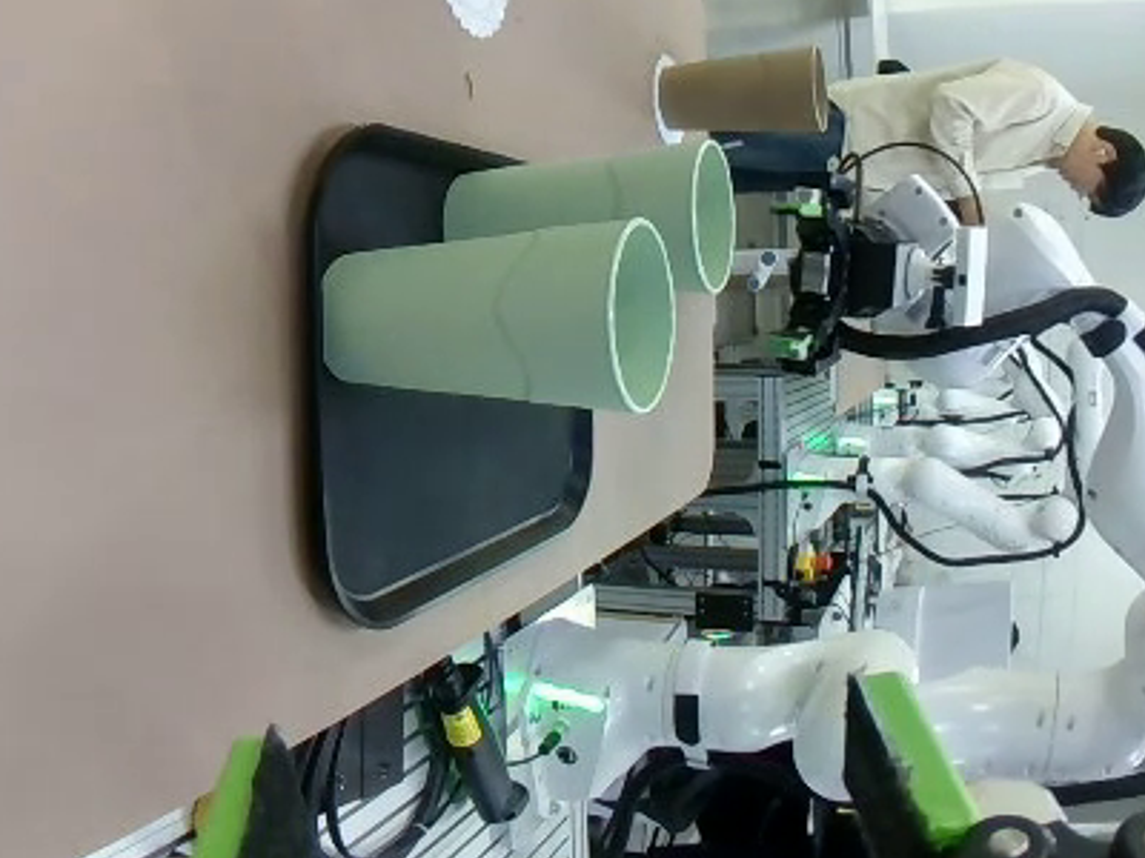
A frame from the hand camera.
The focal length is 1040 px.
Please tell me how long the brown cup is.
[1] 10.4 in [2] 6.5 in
2

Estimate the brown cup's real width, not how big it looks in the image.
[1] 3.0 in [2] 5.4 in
1

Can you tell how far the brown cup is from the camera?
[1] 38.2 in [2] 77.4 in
1

